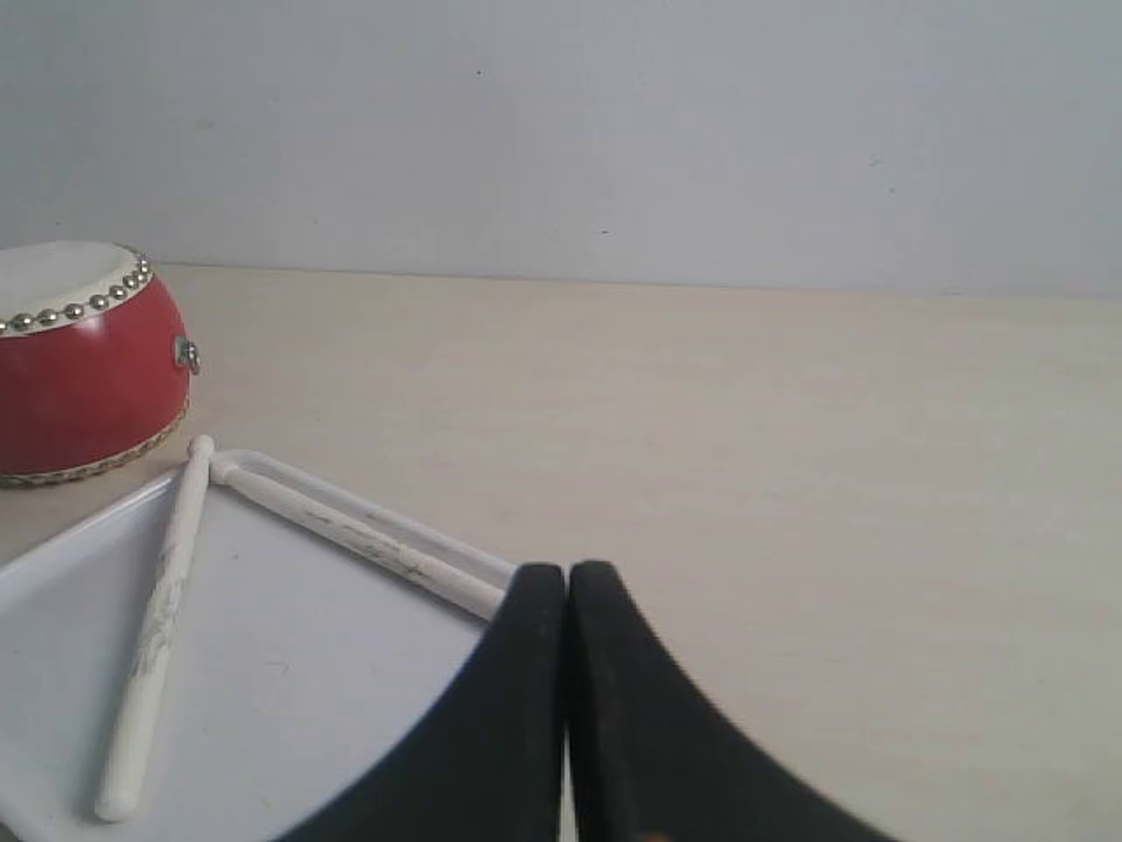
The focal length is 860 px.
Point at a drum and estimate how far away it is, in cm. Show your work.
Position in the image: (99, 358)
Opposite edges: (99, 242), (99, 472)
Size in pixels = 472 - 242 = 230 px
Real size ≈ 13.5 cm
Distance = focal length × real size / size in pixels = 860 × 13.5 / 230 = 50.5 cm
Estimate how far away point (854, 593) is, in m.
0.392
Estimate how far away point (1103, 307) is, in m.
0.633
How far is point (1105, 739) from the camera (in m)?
0.324
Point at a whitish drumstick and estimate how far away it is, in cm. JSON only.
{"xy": [123, 781], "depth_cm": 31.3}
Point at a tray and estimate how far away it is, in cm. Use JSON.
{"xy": [309, 658], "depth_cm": 36.7}
